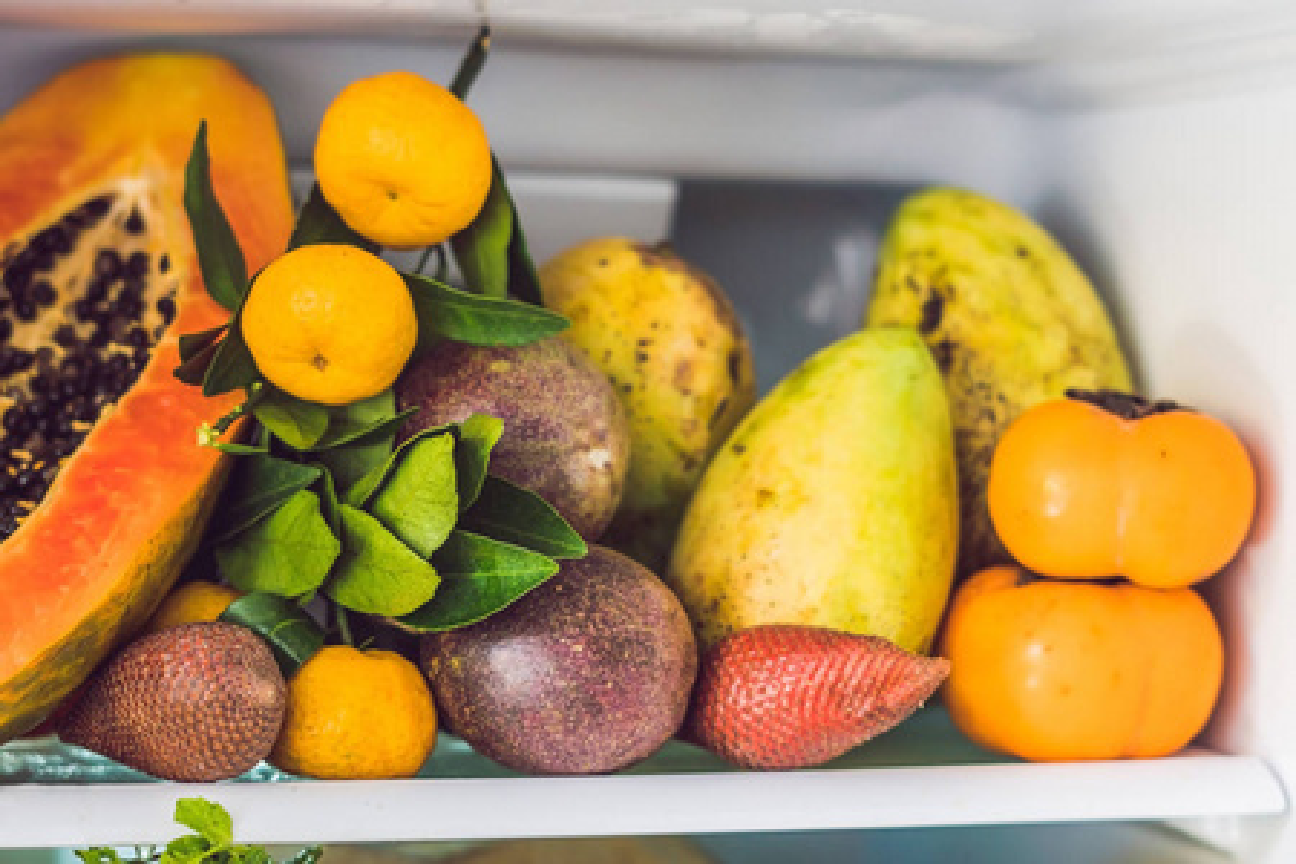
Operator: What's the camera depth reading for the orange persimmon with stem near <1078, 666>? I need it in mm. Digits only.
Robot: 526
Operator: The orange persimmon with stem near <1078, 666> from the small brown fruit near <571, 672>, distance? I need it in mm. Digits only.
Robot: 138
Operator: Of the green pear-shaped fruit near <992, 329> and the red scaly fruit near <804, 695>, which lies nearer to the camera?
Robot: red scaly fruit
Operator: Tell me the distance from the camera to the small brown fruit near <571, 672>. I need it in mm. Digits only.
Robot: 493
